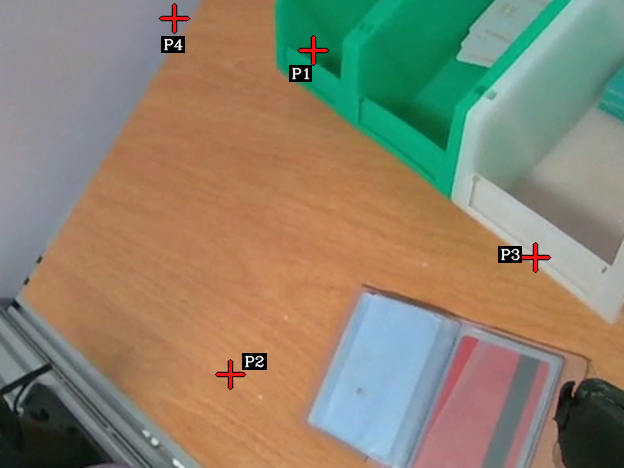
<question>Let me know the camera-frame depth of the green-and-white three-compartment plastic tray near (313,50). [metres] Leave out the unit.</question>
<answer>0.558</answer>
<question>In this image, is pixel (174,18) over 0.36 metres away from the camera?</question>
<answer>Yes</answer>
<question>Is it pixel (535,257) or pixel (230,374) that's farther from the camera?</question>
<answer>pixel (230,374)</answer>
